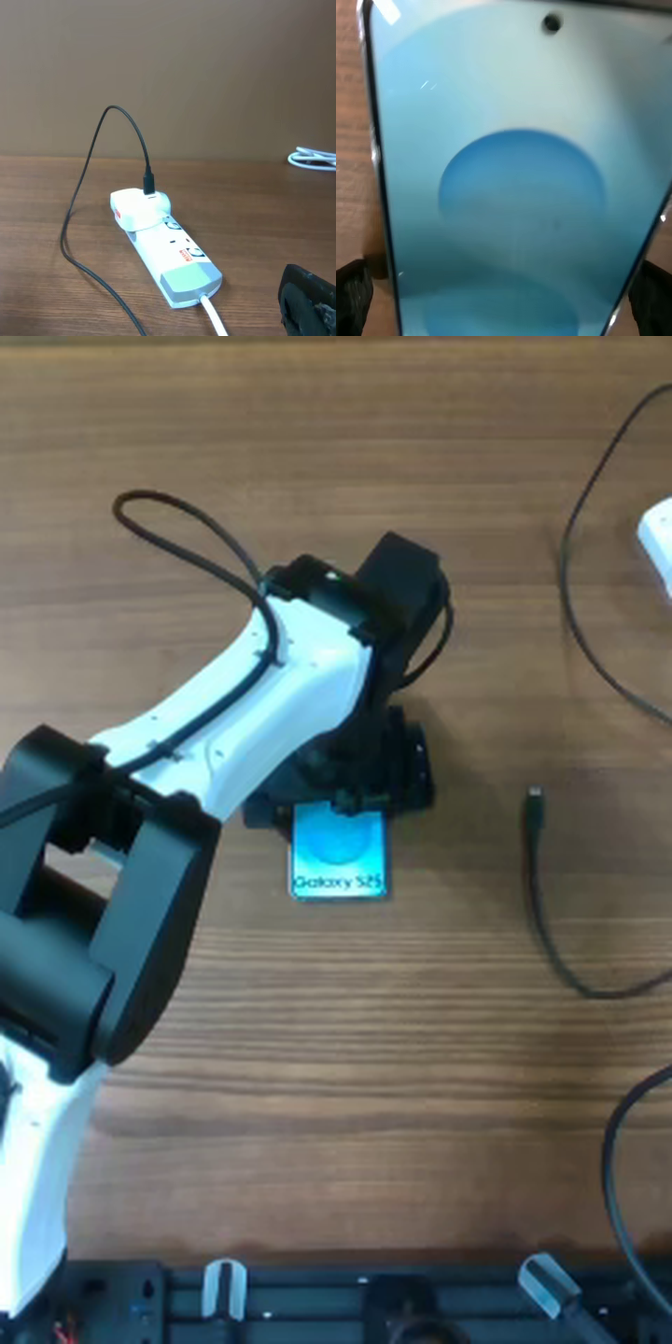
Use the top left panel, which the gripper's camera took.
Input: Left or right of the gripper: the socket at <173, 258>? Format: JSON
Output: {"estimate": "right"}
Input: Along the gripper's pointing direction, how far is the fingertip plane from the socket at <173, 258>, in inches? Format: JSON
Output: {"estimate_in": 7}
